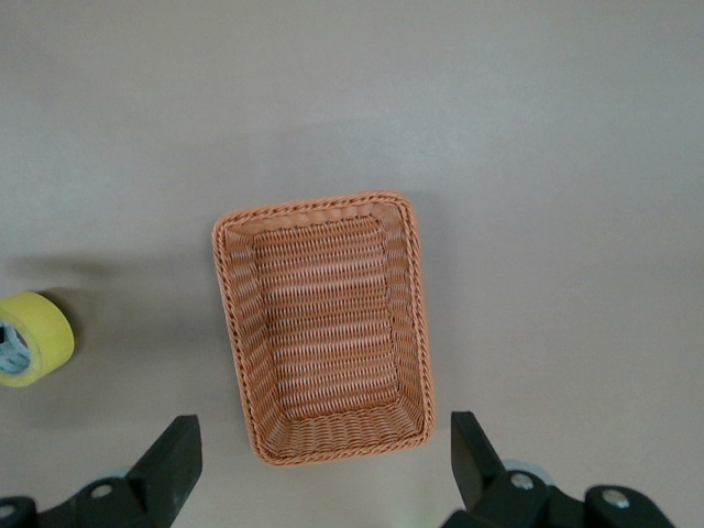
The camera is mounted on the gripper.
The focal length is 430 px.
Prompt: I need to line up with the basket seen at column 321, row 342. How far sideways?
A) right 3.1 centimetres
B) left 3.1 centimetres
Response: B

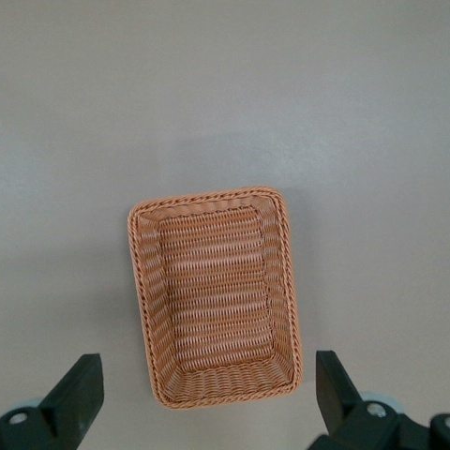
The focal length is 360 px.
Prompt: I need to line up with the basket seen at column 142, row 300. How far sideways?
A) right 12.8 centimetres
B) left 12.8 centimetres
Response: B

